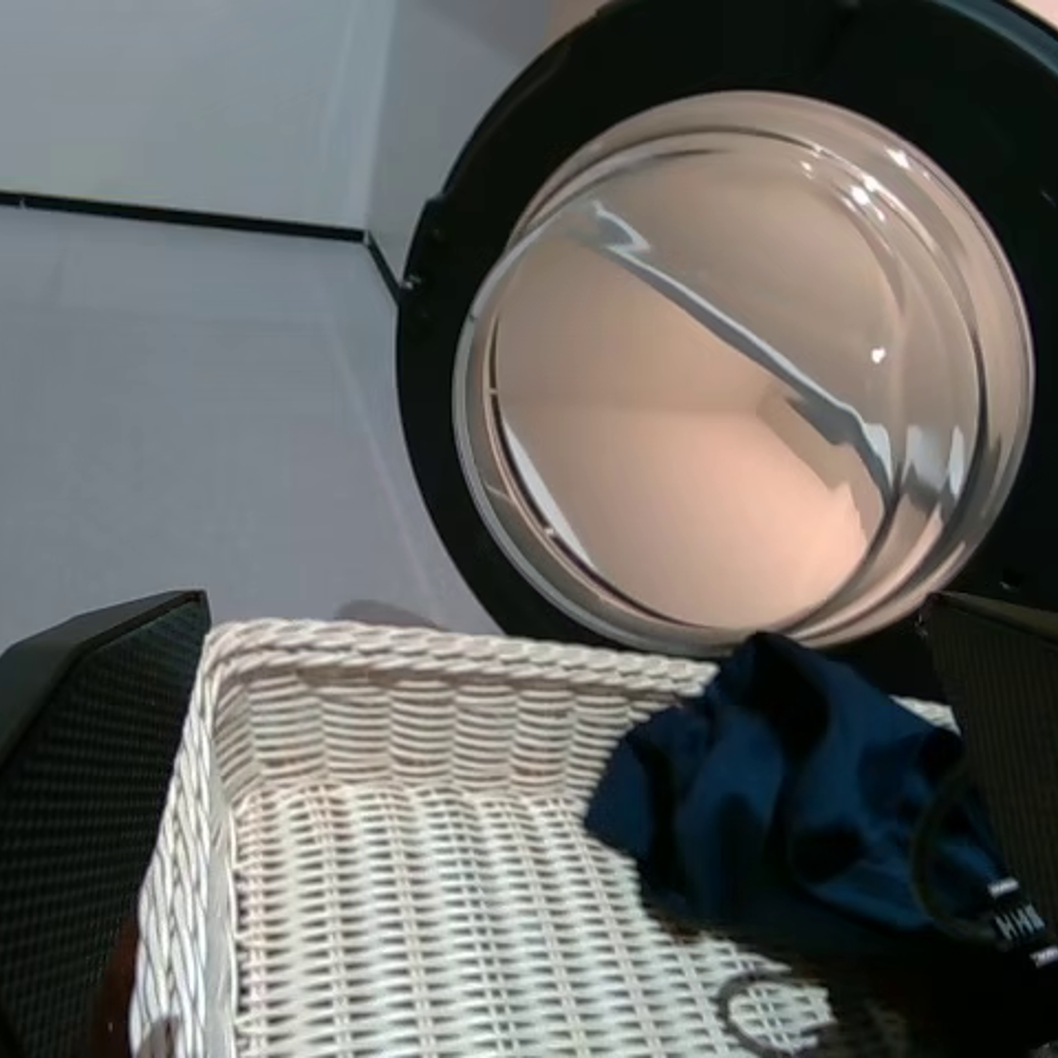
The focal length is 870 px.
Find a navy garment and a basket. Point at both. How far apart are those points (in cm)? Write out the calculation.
Navy garment: at (765, 803), depth ≈ 30.9 cm
Basket: at (378, 880), depth ≈ 29.9 cm
Gap across the image ≈ 14.0 cm
Depth gap = 30.9 − 29.9 = 1.0 cm
Distance = √(gap across the image² + depth gap²) = √(14.0² + 1.0²) = 14.0 cm
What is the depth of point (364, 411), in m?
1.298
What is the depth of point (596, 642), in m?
0.499
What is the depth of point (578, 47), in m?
0.443
